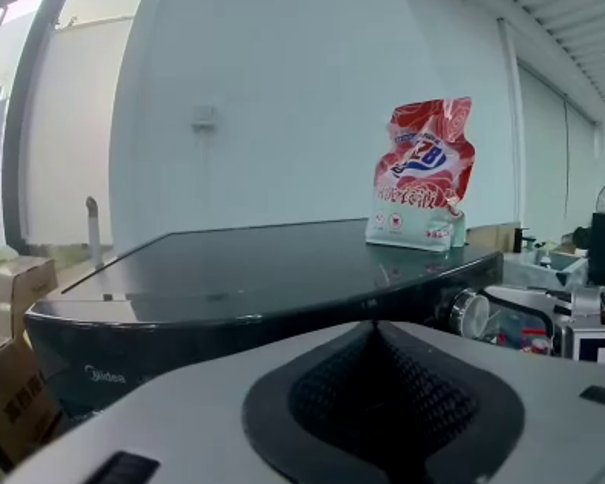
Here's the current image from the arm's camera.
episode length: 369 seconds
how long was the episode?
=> the episode lasted 369 seconds.
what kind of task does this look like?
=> probably something to do with laundry
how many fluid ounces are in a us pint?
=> 16 fluid ounces
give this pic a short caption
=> red and white pouch on a glossy dark surface
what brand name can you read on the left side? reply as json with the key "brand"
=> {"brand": "Midea"}
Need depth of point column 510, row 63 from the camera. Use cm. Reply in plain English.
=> The photo places point column 510, row 63 at a depth of 103.9 cm.
